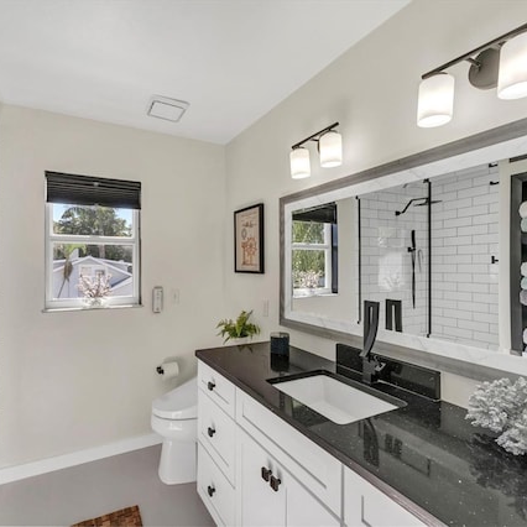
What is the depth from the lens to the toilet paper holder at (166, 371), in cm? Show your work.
Opposite edges: (155, 369), (179, 369)
Real size parallel to the image plane ≈ 18.3 cm
Size in pixels = 179 − 155 = 24 px
Focal length ≈ 340 px
Depth = focal length × real size / size in pixels = 340 × 18.3 / 24 = 259.2 cm
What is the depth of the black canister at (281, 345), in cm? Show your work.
Opposite edges: (279, 331), (279, 358)
Real size parallel to the image plane ≈ 14.2 cm
Size in pixels = 358 − 331 = 27 px
Depth = focal length × real size / size in pixels = 340 × 14.2 / 27 = 178.8 cm
